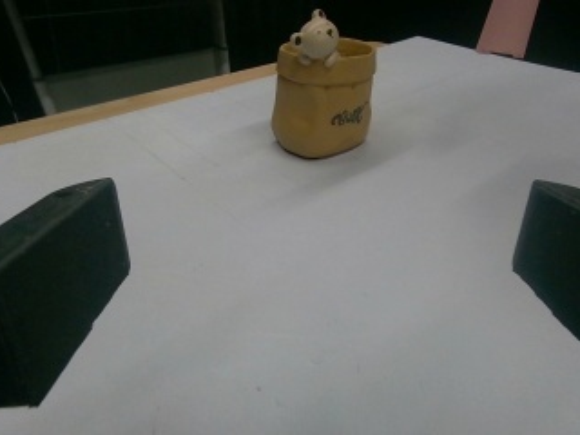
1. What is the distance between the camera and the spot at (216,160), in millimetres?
318
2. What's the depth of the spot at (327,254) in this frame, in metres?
0.227
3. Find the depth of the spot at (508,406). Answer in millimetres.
154
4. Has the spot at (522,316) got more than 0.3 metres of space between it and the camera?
no
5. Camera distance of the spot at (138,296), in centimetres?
20.3
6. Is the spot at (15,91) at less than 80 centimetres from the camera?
no
